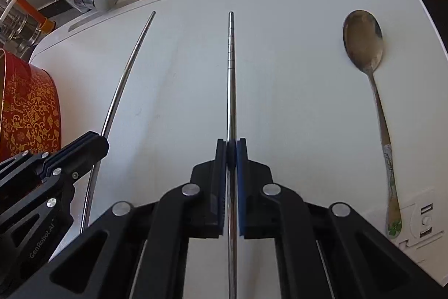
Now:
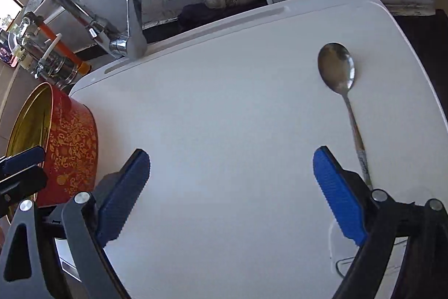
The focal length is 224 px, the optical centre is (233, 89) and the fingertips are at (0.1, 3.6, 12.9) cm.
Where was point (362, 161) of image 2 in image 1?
[388, 157]
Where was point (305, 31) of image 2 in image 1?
out of view
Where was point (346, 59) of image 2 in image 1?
[378, 32]
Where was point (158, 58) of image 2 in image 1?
[132, 11]
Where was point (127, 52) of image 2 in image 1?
[95, 5]
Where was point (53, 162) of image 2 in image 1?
[10, 153]
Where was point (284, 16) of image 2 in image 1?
out of view
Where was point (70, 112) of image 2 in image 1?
[26, 84]
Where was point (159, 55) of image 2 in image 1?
[134, 7]
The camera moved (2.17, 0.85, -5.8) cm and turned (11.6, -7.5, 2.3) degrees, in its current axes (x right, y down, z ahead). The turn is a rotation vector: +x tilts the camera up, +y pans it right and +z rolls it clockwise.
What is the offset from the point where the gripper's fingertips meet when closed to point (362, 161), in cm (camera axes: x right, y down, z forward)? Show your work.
Match in image 1: (388, 157)
Lens distortion: too large to triangulate
Depth by eye ≈ 16.1 cm
Right of the camera ≈ 11.0 cm
Down from the camera ≈ 6.1 cm
From the fingertips = (right, down, depth) - fingertips = (11.0, 6.1, 16.1) - (0.1, 3.6, 12.9) = (10.9, 2.5, 3.2) cm
Is that point where the fingertips would close? no
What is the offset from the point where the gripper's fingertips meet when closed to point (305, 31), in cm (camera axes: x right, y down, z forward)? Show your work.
Match in image 1: out of view, so can't triangulate
Depth by eye ≈ 25.1 cm
Right of the camera ≈ 8.6 cm
Down from the camera ≈ -6.9 cm
From the fingertips = (right, down, depth) - fingertips = (8.6, -6.9, 25.1) - (0.1, 3.6, 12.9) = (8.5, -10.5, 12.2) cm
Is that point where the fingertips would close? no
